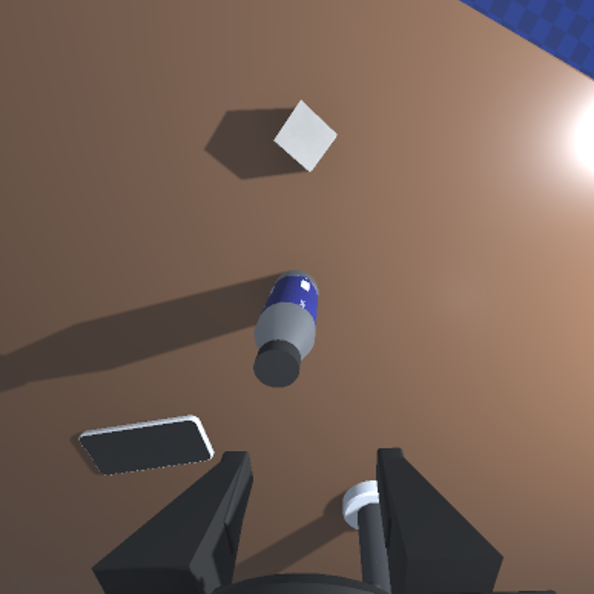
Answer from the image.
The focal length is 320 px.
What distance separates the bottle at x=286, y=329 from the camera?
9.1 in.

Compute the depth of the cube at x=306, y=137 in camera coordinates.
10.3 in.

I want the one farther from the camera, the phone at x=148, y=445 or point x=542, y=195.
The phone at x=148, y=445.

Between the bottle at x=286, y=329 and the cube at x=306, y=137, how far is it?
5.9 in.

